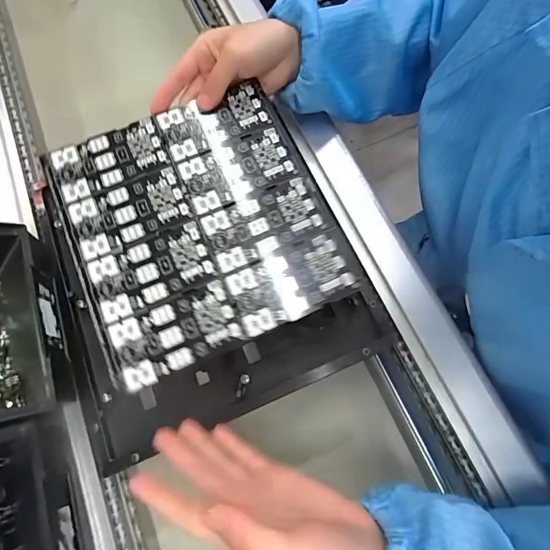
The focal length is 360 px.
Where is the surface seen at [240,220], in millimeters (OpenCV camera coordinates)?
(-30, -46, 304)

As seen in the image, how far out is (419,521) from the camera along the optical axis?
0.204 metres

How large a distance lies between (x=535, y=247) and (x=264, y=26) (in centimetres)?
27.8

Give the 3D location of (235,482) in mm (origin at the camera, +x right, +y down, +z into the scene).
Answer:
(-26, 135, 232)

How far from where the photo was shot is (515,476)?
281 mm

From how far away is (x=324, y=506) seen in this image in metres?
0.219

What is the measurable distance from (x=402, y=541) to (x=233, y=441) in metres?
0.123

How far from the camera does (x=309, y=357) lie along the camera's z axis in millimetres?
317

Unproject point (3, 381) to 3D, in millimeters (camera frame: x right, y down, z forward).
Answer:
(-221, 87, 291)

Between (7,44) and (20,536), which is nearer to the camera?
(20,536)

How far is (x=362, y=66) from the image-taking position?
36.2 cm

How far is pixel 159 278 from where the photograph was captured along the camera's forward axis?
0.292 m

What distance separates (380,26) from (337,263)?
0.234m

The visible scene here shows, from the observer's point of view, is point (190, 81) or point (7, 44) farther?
point (7, 44)

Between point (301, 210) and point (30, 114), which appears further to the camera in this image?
point (30, 114)

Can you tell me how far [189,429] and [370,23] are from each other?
38.7 centimetres

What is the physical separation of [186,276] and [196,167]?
3.97 inches

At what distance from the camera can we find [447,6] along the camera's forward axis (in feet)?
1.068

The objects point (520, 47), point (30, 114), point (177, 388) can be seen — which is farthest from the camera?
point (30, 114)

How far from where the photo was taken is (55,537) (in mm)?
230

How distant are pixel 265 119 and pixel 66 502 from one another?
34.1 cm

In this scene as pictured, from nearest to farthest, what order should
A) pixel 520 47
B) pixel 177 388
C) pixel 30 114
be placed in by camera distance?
pixel 520 47
pixel 177 388
pixel 30 114

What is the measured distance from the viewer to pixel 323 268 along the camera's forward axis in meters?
0.293
